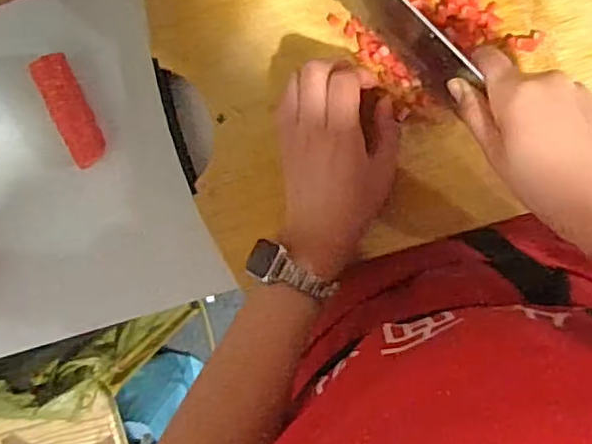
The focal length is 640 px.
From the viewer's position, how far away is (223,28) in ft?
1.556

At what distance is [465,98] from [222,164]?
196 millimetres

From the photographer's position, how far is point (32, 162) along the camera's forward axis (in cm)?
51.7

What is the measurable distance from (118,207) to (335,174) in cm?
19.8

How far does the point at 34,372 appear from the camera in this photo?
40.37 inches

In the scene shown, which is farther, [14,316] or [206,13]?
[14,316]

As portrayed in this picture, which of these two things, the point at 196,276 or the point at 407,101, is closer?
the point at 407,101

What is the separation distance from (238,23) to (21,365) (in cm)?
77.8

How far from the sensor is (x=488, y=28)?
452 millimetres

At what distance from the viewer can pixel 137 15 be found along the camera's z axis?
0.506 meters

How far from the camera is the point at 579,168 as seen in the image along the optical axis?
0.331 m

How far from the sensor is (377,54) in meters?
0.459

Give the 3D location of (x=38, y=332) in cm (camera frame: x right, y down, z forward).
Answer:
(-20.6, 8.7, 52.4)

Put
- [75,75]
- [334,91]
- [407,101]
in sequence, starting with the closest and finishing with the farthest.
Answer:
[334,91] → [407,101] → [75,75]

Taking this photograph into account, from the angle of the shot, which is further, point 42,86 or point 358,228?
point 42,86

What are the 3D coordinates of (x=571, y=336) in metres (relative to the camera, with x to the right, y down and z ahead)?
(0.143, 0.059, 0.335)

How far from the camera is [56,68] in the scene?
0.495 meters

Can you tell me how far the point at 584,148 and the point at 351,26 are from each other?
0.203 meters

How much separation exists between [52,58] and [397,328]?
33.4 centimetres

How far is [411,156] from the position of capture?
0.469 meters

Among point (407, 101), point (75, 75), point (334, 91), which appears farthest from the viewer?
point (75, 75)

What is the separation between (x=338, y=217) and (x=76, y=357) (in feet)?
2.417

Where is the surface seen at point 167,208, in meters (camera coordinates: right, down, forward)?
(-0.105, -0.012, 0.524)
